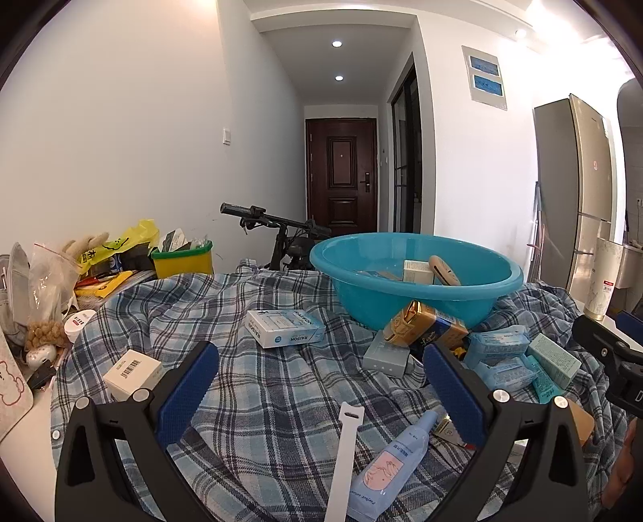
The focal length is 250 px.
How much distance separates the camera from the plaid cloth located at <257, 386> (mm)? Approximately 211 mm.
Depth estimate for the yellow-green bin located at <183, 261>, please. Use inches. It's roughly 18.0 in from the lens.
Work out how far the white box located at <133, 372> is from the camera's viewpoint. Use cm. It's about 16.7 cm away.
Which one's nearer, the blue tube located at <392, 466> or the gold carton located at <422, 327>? the blue tube
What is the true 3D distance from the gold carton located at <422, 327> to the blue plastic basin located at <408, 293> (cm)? Somewhere around 4.0 cm.
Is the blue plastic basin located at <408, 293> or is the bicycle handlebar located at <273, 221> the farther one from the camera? The bicycle handlebar, it's more distant.
